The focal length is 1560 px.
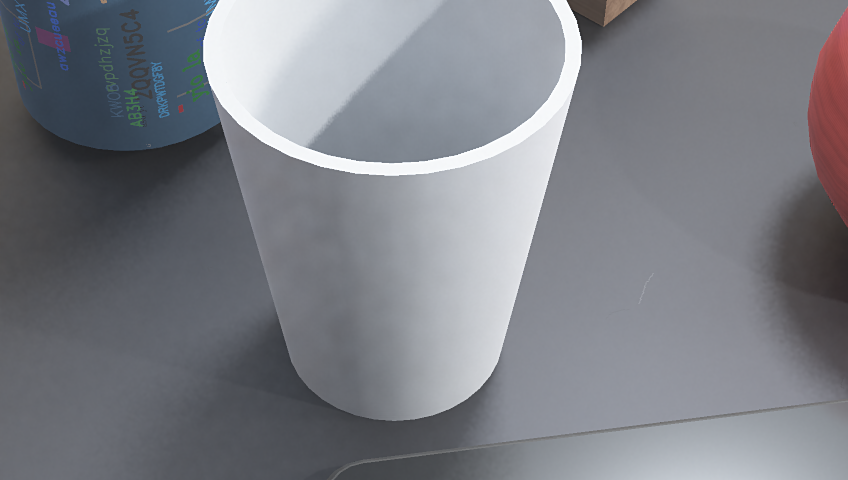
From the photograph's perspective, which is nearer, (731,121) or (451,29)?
(451,29)

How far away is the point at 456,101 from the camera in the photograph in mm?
339

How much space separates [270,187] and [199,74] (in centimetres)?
10.2

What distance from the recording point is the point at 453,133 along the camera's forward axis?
34.5cm

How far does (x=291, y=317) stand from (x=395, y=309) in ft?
0.099

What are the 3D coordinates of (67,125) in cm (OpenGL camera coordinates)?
(-8.8, 2.8, -38.8)

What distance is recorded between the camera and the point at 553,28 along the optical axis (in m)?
0.303

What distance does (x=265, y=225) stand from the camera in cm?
30.2

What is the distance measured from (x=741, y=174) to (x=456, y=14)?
0.106 metres

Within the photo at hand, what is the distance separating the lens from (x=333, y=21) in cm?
32.6

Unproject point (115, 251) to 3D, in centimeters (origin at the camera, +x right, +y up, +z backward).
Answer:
(-7.4, -0.3, -37.5)

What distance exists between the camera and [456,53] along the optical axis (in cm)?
33.1

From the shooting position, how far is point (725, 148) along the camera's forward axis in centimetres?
40.1

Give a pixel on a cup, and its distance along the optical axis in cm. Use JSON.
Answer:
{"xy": [393, 237], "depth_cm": 28.6}

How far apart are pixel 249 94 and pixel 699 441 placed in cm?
11.9

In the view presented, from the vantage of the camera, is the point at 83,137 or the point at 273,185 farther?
the point at 83,137

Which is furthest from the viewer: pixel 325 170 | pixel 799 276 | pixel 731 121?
pixel 731 121

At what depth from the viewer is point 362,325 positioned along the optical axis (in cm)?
31.2
